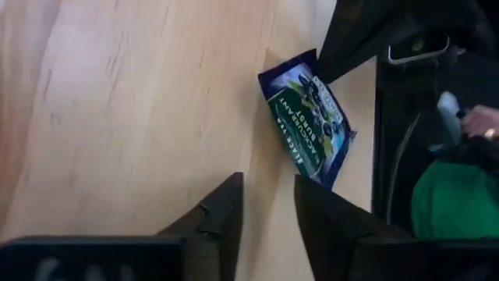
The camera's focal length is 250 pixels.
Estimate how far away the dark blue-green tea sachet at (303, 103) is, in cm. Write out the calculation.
True size: about 6.4 cm
Opposite edges: (283, 63), (337, 173)
Apparent size = sqrt((337 - 283)^2 + (173 - 63)^2) = 123 px
Depth = focal length * true size / apparent size = 250 * 6.4 / 123 = 13.0 cm
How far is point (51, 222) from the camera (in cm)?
6.7
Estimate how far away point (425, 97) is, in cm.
20.8
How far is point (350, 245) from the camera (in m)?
0.060
